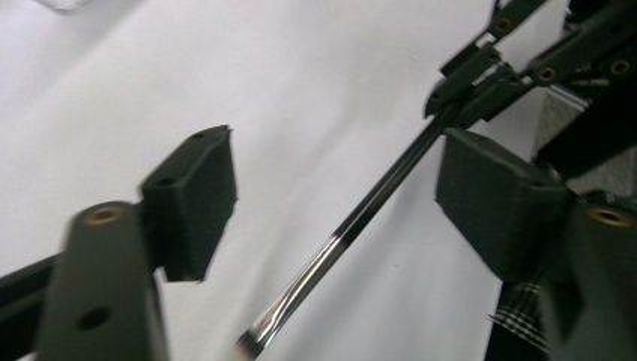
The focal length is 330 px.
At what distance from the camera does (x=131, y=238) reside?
0.227 ft

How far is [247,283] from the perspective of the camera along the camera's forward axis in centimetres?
16.8

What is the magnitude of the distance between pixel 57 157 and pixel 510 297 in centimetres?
29.3

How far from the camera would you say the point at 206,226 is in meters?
0.089

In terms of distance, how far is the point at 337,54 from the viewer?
9.20 inches

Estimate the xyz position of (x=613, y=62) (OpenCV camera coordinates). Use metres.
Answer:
(0.110, -0.044, 0.121)

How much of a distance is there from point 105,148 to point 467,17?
0.947 feet

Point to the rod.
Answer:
(353, 221)

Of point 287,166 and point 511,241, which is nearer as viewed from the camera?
point 511,241

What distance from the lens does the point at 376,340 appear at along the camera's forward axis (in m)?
0.169

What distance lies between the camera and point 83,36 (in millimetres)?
204

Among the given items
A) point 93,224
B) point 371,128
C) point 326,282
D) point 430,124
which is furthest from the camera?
point 371,128

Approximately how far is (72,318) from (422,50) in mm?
262

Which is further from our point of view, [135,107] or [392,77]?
[392,77]

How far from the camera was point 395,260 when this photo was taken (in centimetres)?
18.6

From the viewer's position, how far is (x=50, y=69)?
0.628 ft

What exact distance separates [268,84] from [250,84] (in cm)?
1.2

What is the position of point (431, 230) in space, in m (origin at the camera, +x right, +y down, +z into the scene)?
(0.068, 0.030, 0.197)
